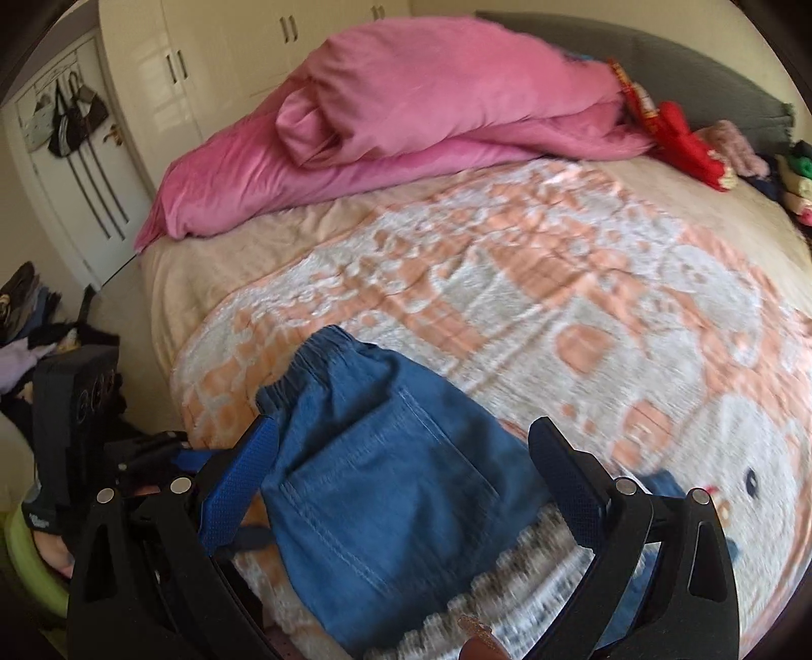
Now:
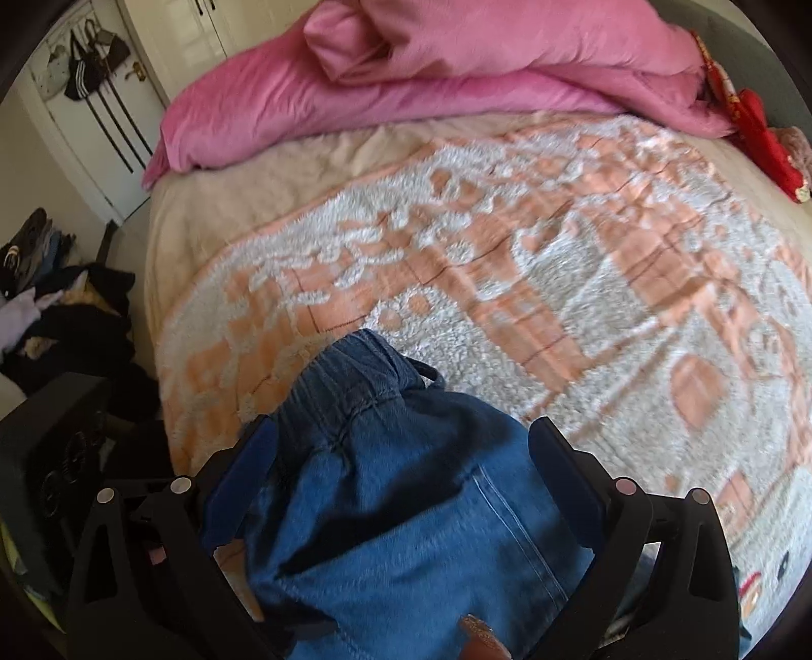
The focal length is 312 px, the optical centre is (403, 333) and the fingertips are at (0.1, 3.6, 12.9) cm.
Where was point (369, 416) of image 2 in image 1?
[338, 358]
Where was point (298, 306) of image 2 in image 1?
[288, 328]
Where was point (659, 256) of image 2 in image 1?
[544, 264]
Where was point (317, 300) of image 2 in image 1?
[301, 324]
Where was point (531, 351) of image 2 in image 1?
[444, 338]
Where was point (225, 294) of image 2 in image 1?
[232, 327]
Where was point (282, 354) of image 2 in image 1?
[279, 358]
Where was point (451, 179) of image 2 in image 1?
[389, 237]
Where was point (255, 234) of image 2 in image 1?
[250, 286]
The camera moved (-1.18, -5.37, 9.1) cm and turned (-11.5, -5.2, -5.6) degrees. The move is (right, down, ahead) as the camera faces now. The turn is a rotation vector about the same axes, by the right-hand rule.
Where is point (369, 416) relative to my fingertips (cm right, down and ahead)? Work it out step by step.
Same point in image 1: (338, 358)
Lens distortion: small
With the camera's turn undone = (338, 358) rotated by (11.5, 5.2, 5.6) degrees = (368, 290)
Shift in y = 290 − 416 = -126 px
Pixels from centre = 290 − 333 = -43 px
Depth = (focal length × move down − pixels from centre × move ahead) ÷ shift = (312 × (-5.37) − (-43) × 9.1) ÷ (-126) = (-1675.44 − (-391.3)) ÷ (-126) = -1284.14 ÷ (-126) = 10.2 cm
Right of the camera = (x − centre x) × depth ÷ focal length = (369 − 403) × 10.2 ÷ 312 = -1.1 cm
Down from the camera = (y − centre y) × depth ÷ focal length = (416 − 333) × 10.2 ÷ 312 = 2.7 cm
From the fingertips = (right, down, depth) − fingertips = (-1.1, 2.7, 10.2) − (0.1, 3.6, 12.9) = (-1.2, -0.9, -2.7) cm
Would closing now pinch that exact spot? maybe
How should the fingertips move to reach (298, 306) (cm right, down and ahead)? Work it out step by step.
Same point in image 1: (288, 328)
Lens distortion: small
With the camera's turn undone = (288, 328) rotated by (11.5, 5.2, 5.6) degrees = (321, 255)
Shift in y = 255 − 306 = -51 px
Pixels from centre = 255 − 333 = -78 px
Depth = (focal length × move down − pixels from centre × move ahead) ÷ shift = (312 × (-5.37) − (-78) × 9.1) ÷ (-51) = (-1675.44 − (-709.8)) ÷ (-51) = -965.64 ÷ (-51) = 18.9 cm
Right of the camera ≈ -6.7 cm
Down from the camera ≈ -1.7 cm
From the fingertips = (right, down, depth) − fingertips = (-6.7, -1.7, 18.9) − (0.1, 3.6, 12.9) = (-6.8, -5.3, 6.0) cm
Would closing now pinch that exact spot? no
